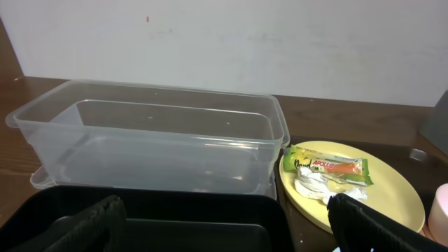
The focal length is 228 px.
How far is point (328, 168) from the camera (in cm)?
34.8
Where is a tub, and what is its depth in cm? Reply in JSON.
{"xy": [147, 140], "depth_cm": 25.5}
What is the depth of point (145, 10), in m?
0.51
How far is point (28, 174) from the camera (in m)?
0.31
